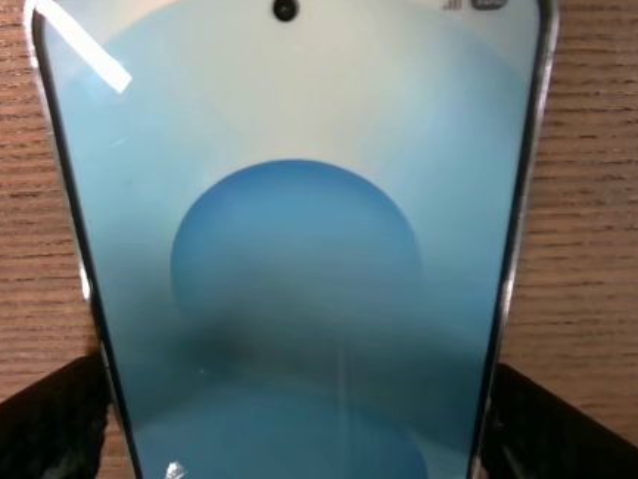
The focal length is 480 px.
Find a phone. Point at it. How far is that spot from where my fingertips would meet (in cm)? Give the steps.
Where the fingertips would meet: pixel (293, 384), depth ≈ 9.5 cm
Phone: pixel (292, 102), depth ≈ 6.7 cm
Ahead = object depth − fingertip depth = 6.7 − 9.5 = -2.8 cm
Right of the fingertips ≈ 0.0 cm
Down from the fingertips ≈ -5.0 cm
Distance = √(ahead² + right² + down²) = √((-2.8)² + 0.0² + (-5.0)²) = 5.7 cm
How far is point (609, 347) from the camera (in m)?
0.10
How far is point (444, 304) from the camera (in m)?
0.08
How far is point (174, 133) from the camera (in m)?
0.07
